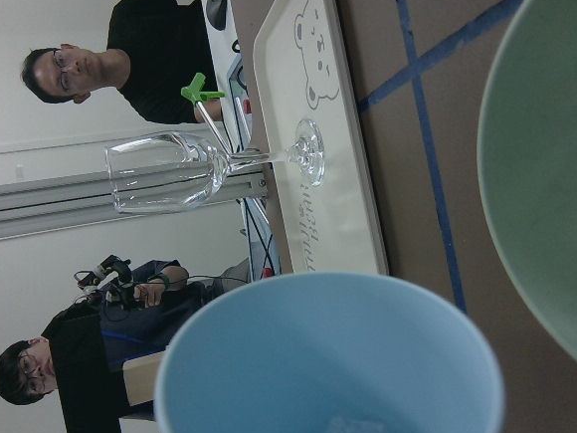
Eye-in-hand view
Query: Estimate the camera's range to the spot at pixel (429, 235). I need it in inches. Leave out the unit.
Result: 12.2
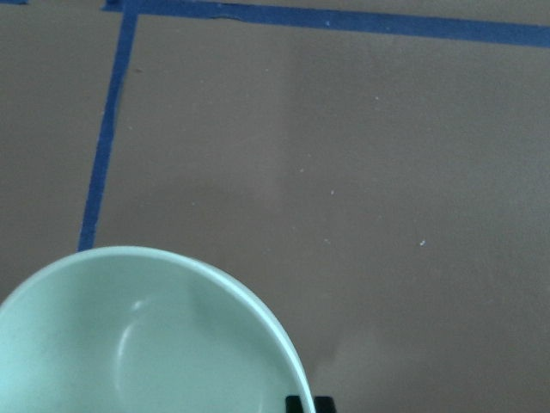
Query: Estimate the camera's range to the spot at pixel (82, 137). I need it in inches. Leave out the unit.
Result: 9.1
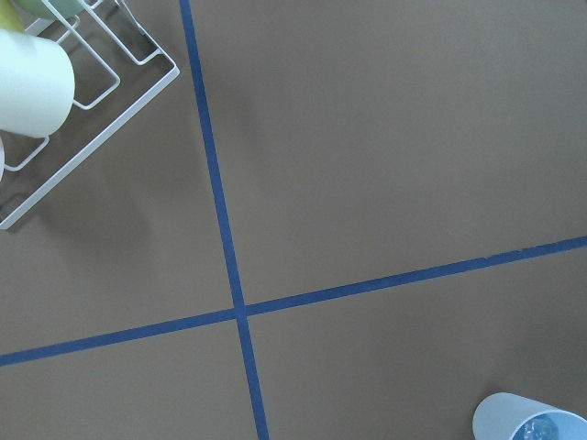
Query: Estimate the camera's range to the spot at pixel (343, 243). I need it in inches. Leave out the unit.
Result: 15.8
